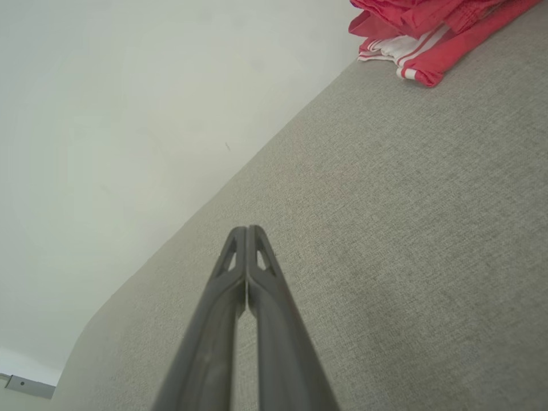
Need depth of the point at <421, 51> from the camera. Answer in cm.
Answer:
Roughly 26.8 cm from the viewpoint.
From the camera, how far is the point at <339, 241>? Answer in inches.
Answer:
The point at <339, 241> sits about 8.8 in away.
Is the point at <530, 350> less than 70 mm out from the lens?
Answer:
No
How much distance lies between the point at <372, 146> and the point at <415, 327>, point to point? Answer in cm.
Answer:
It comes to 16.8 cm.
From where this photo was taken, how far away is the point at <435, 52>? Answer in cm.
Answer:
It's 25.1 cm away.
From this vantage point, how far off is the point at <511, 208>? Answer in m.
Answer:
Depth: 0.158 m.
